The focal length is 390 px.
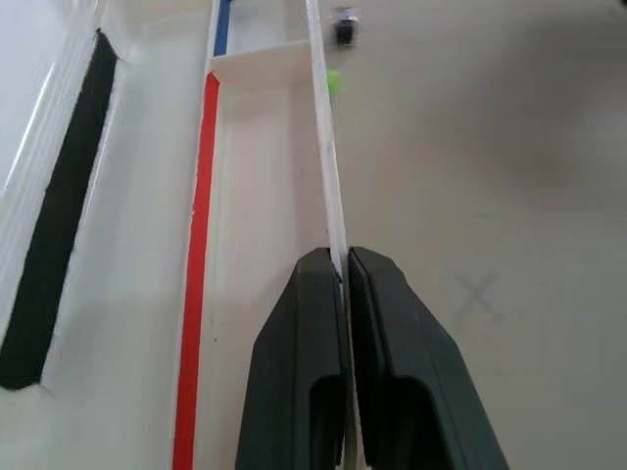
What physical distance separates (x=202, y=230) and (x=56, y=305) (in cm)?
5.0

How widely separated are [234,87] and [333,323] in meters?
0.124

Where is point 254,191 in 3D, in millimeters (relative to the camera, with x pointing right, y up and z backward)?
(-20, 16, -131)

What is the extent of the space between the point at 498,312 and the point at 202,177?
13.1 centimetres

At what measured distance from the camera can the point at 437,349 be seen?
6.4cm

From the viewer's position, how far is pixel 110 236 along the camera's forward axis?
127 millimetres

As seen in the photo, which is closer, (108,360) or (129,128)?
(108,360)

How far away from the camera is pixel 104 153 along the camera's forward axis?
0.146m

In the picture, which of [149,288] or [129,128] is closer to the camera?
[149,288]

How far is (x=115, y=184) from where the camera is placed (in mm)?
138

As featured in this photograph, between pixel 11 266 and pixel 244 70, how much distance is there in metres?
0.105

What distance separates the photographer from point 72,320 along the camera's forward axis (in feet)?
0.377

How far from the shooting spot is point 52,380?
0.108 meters

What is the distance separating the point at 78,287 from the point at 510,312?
16.3 cm

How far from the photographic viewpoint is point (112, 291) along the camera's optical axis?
0.118 m

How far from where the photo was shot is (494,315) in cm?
16.1

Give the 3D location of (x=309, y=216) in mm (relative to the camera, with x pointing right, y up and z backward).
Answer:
(-2, 7, -124)

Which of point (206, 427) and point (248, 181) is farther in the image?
point (248, 181)

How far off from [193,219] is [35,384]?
0.209ft

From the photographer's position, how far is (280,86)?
0.510 feet

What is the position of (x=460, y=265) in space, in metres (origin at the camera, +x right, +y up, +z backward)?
(0.068, -0.013, -0.177)
